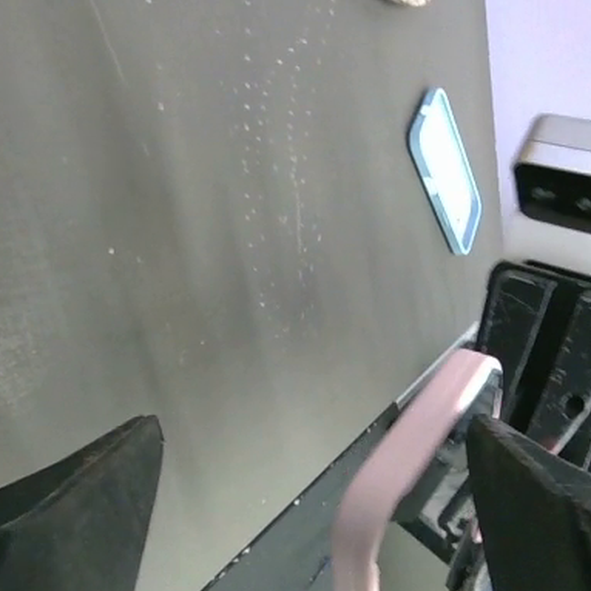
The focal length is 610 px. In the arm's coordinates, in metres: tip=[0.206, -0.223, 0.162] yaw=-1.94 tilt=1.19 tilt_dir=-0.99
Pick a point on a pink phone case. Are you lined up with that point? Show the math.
Pink phone case: at (400, 459)
Where the gripper would land if lowered straight down: (1, 400)
Offset right in the image ≈ 0.003 m
Offset up in the image ≈ -0.005 m
Image right, in the arm's axes = (cos(yaw), sin(yaw)) = (cos(-1.94), sin(-1.94)) = (-0.361, -0.933)
Image up, in the arm's axes = (-sin(yaw), cos(yaw)) = (0.933, -0.361)
Move = offset right × image right + offset up × image up = 0.003 × (-0.361, -0.933) + (-0.005) × (0.933, -0.361) = (-0.006, -0.001) m
Goal = tip + move = (0.206, -0.223) + (-0.006, -0.001) = (0.200, -0.224) m
Distance to move = √((-0.006)² + (-0.001)²) = 0.006 m
Lined up (within 0.02 m)? 0.006 < 0.02, so yes
